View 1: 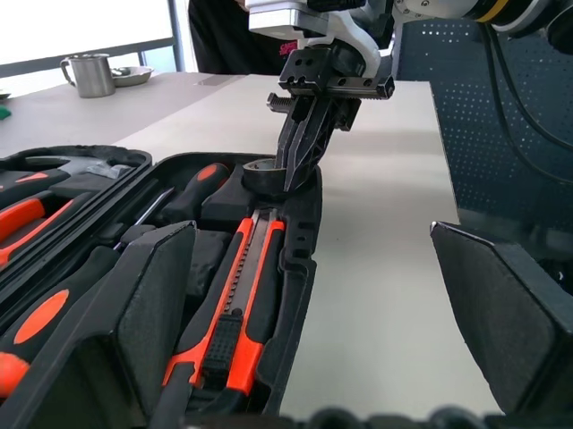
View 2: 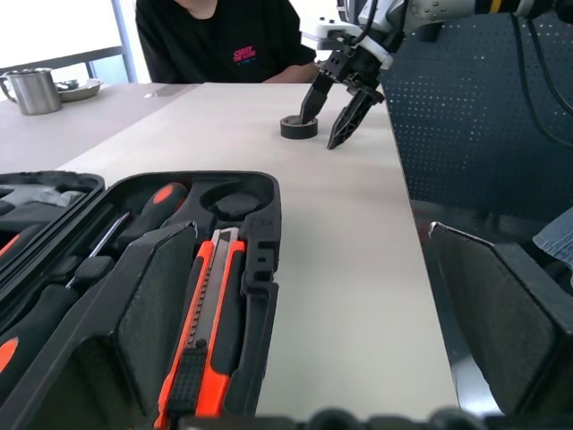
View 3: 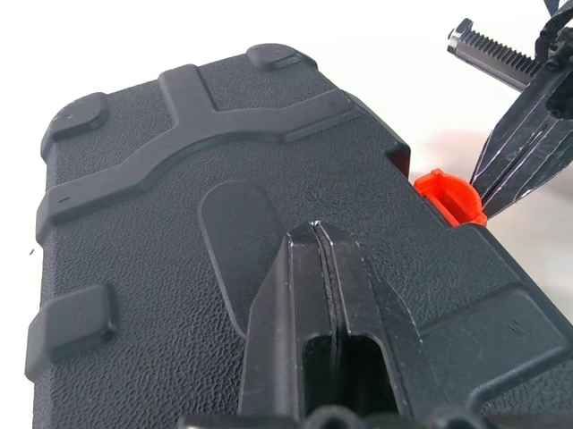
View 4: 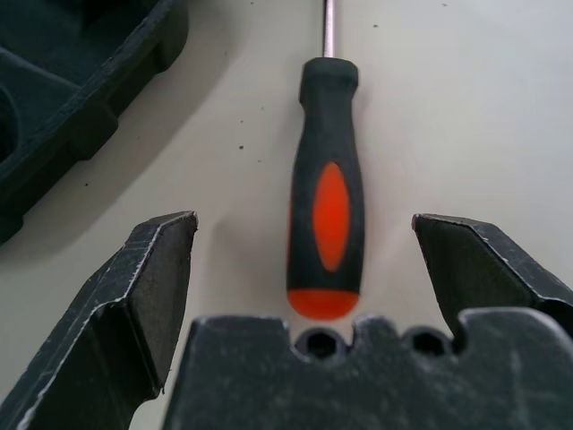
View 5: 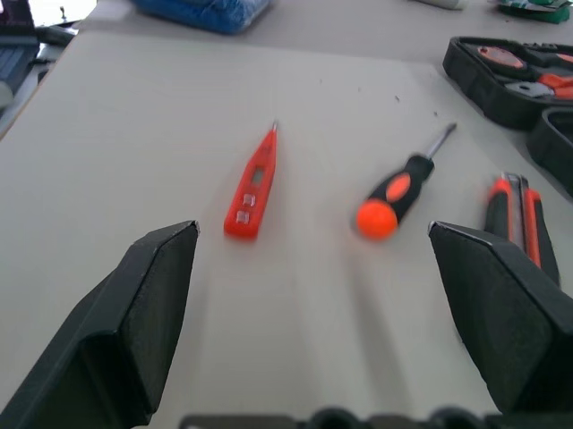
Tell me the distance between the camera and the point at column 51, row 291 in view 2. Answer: 0.190 metres
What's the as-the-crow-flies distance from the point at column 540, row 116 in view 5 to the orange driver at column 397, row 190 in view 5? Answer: 0.153 metres
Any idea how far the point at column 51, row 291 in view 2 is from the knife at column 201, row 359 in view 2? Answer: 0.100 metres
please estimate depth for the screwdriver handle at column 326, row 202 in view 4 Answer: 0.113 metres
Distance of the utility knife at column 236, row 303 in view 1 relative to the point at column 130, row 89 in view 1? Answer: 0.689 metres
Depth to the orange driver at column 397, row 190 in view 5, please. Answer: 0.199 metres
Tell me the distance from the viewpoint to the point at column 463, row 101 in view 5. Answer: 0.335 metres
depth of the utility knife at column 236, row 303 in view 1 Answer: 0.175 metres
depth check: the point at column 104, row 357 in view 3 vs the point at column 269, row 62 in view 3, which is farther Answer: The point at column 269, row 62 in view 3
